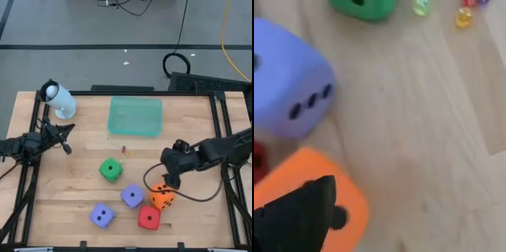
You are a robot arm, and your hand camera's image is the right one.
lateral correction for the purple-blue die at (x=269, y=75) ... left
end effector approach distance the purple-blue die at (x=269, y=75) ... 0.10 metres
